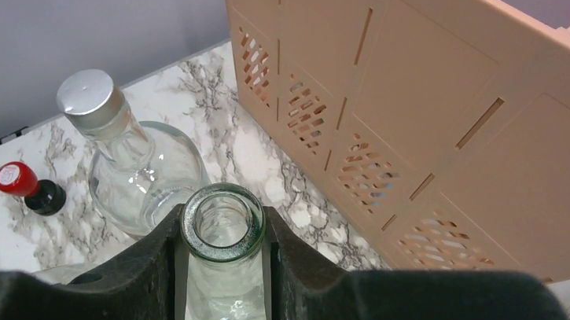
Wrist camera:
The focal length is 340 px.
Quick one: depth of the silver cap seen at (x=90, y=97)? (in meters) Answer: ~0.183 m
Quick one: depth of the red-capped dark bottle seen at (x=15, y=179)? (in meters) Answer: ~0.352 m
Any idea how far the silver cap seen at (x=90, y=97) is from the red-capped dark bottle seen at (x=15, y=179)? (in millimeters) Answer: ~233 mm
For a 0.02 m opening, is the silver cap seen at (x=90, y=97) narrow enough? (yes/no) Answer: no
